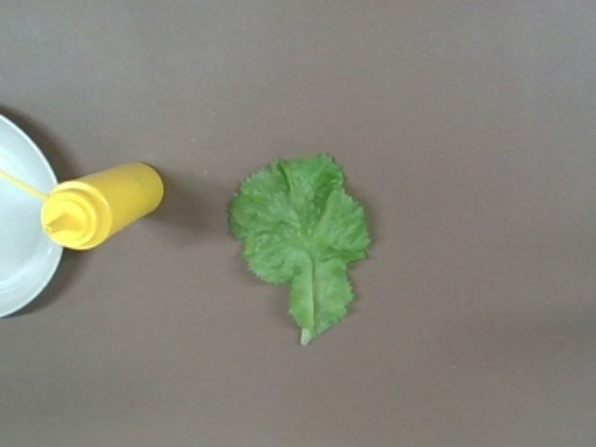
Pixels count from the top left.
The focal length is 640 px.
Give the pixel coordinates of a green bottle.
This photo doesn't show any green bottle.
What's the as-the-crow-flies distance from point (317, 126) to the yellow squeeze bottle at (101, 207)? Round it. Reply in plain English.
About 21 centimeters.
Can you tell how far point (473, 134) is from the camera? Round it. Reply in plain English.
Somewhere near 55 centimeters.
